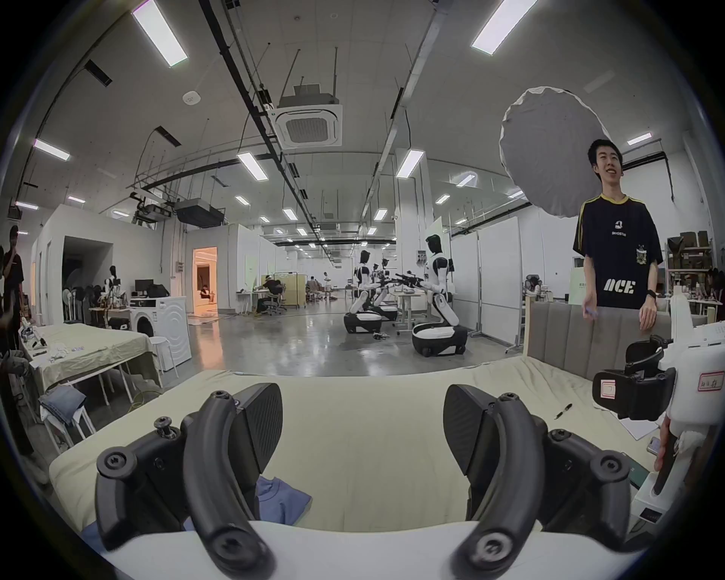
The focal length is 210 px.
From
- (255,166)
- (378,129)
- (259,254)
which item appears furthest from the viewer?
(259,254)

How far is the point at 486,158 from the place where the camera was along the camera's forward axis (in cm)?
539.3

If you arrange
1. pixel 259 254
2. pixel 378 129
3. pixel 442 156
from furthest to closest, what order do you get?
pixel 259 254 > pixel 442 156 > pixel 378 129

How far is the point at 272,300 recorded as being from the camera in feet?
21.82

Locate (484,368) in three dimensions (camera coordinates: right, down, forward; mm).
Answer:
(664, 424, 1002)

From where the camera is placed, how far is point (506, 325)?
2614 mm

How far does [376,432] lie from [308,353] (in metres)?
2.53

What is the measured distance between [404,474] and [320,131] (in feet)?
12.04

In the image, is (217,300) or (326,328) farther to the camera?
(217,300)

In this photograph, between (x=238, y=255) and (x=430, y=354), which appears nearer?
(x=430, y=354)

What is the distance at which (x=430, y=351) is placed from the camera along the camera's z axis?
2.52m

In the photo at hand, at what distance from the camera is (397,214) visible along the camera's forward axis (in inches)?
244.15

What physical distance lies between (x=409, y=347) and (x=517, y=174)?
2.58m

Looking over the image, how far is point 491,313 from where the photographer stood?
2.98 metres

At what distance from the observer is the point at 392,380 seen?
987 millimetres

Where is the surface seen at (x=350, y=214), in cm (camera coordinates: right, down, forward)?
(-49.4, -317.9, 858.2)

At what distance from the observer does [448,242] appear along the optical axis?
4.33 m

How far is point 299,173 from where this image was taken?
6.83 metres

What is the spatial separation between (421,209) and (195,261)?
7.87 m

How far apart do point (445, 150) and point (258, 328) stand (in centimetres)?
724.6

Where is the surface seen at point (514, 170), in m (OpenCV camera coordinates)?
(1.020, -0.811, 1.053)

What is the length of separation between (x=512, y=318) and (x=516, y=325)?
12.3 cm

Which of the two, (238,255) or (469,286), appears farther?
(238,255)
